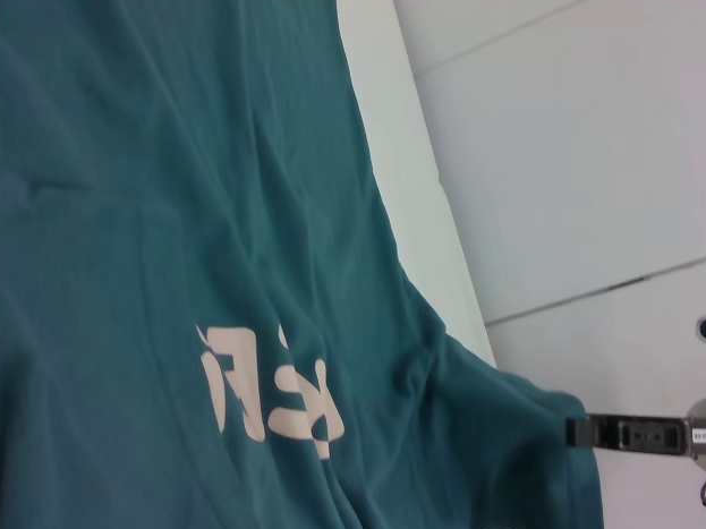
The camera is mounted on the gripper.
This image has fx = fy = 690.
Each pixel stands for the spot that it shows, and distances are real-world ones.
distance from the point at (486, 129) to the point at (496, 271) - 20 cm
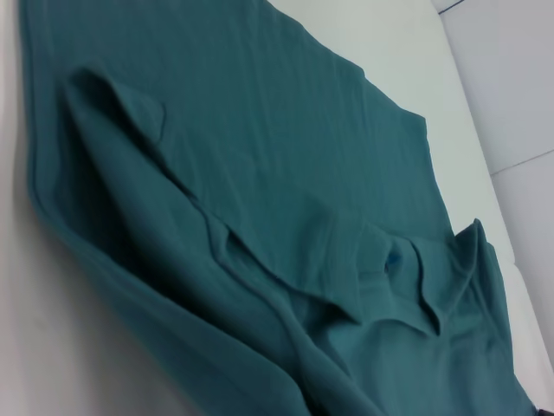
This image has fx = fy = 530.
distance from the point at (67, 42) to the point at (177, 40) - 9 cm
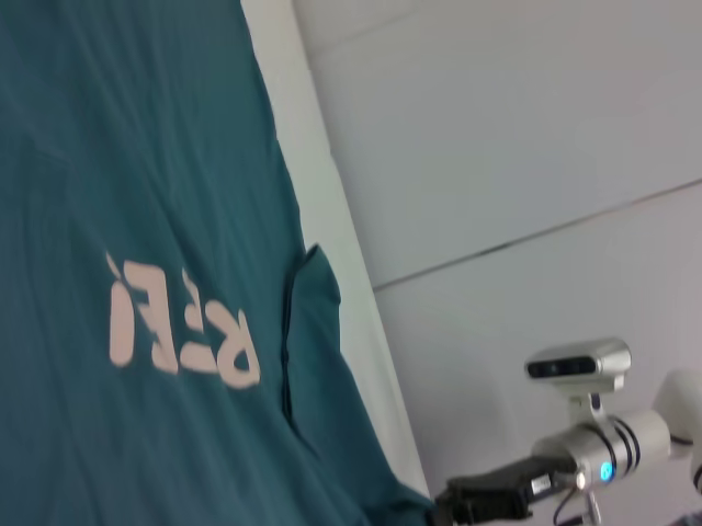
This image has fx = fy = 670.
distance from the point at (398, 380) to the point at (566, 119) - 42 cm
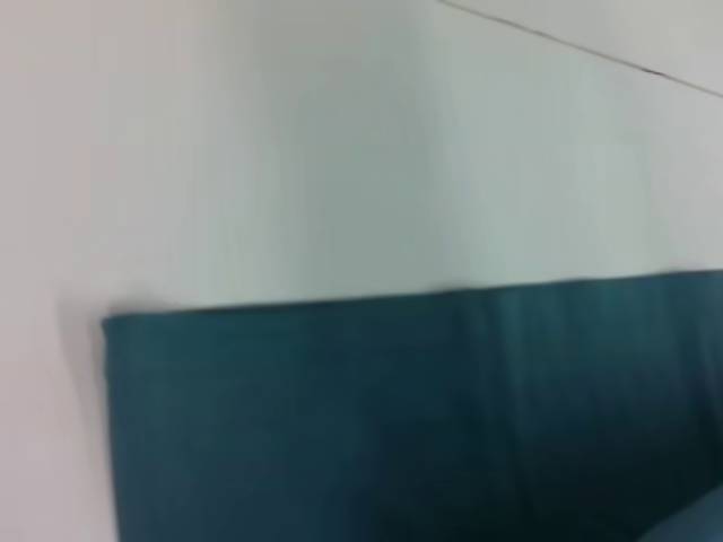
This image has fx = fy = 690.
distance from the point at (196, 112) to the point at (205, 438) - 13 cm
